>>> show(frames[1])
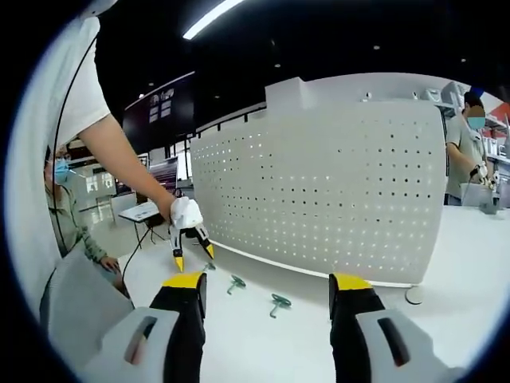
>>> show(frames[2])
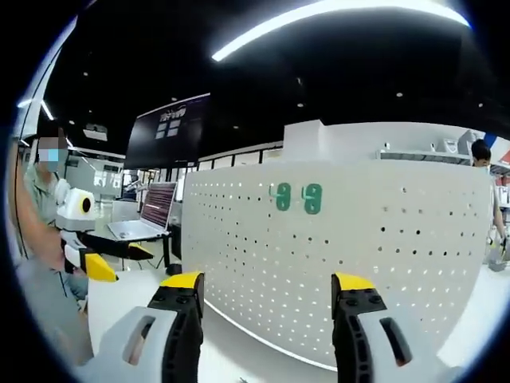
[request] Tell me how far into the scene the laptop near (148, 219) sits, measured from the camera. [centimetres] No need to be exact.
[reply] 76 centimeters
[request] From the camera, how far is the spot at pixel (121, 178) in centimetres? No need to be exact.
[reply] 336 centimeters
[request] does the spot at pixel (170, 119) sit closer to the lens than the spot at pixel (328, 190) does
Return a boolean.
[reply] false
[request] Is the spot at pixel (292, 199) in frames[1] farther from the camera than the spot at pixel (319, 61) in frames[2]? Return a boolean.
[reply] false
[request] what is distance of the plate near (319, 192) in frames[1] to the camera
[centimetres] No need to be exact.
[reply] 32 centimeters
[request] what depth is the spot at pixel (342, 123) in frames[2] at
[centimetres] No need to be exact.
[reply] 259 centimeters
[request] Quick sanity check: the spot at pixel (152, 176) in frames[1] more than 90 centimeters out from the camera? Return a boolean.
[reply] false
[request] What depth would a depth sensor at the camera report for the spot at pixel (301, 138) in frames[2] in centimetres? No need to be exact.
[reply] 283 centimeters
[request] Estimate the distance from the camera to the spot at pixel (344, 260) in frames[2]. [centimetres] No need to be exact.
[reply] 20 centimeters
